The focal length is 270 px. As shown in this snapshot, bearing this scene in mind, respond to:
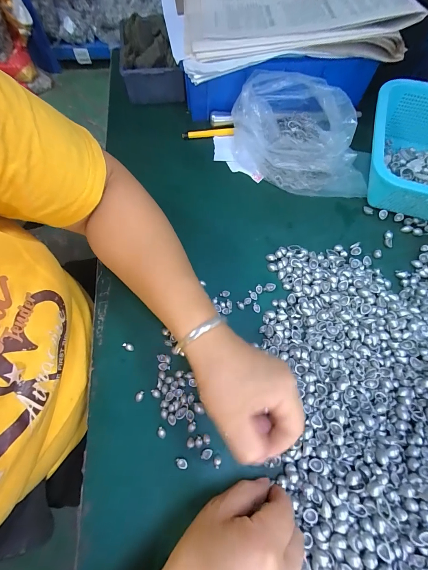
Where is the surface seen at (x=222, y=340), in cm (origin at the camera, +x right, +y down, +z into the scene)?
(0.7, 4.4, 21.3)

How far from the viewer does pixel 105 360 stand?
11.37 inches

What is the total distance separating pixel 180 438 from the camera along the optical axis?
259 mm

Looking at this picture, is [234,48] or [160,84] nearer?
[234,48]

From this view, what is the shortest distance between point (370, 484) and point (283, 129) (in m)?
0.431

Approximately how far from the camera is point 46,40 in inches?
68.25

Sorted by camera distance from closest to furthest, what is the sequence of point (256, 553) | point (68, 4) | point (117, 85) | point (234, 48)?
point (256, 553) → point (234, 48) → point (117, 85) → point (68, 4)

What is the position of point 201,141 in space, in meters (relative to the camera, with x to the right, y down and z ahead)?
(-0.020, -0.227, 0.426)

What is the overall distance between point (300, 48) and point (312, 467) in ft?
1.577

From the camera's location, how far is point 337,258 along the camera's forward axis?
0.333 metres

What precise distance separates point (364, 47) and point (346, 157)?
0.131 m

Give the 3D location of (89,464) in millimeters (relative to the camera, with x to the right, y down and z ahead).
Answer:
(-115, 167, 251)

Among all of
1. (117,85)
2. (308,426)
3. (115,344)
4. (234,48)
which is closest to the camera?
(308,426)

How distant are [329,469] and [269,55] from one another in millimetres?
475

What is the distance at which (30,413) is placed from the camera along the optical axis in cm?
21.7

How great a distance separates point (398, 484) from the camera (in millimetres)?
230

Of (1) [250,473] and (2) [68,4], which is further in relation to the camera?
(2) [68,4]

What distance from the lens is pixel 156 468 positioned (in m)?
0.248

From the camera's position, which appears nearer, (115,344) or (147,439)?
(147,439)

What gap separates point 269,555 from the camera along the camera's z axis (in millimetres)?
168

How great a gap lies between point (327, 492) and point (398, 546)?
5.8cm

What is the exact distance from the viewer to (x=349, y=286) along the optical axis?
30.7 centimetres

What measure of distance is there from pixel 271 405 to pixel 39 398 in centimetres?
18.9
